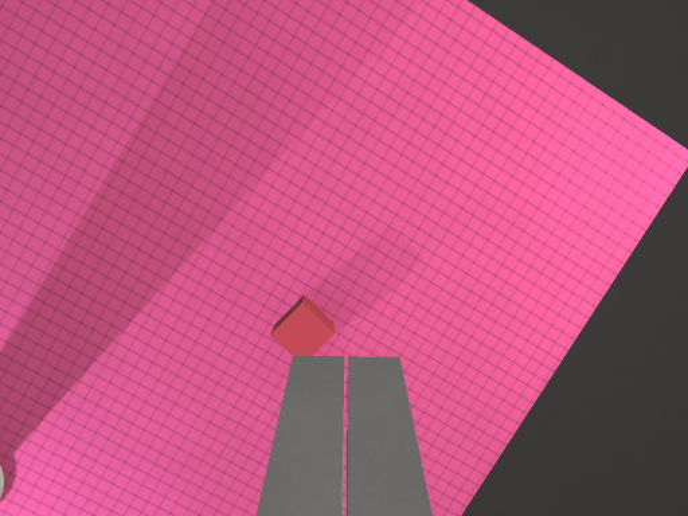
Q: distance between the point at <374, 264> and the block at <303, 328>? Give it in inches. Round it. About 4 in apart.
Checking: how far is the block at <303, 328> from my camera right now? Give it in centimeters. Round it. It's roughly 39 cm from the lens.
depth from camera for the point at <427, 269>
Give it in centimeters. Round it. Maybe 43 cm.
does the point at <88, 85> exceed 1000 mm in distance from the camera No.
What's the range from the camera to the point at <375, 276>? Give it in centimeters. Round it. Roughly 43 cm from the viewpoint.
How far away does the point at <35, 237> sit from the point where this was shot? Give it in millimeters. That's 414 mm.
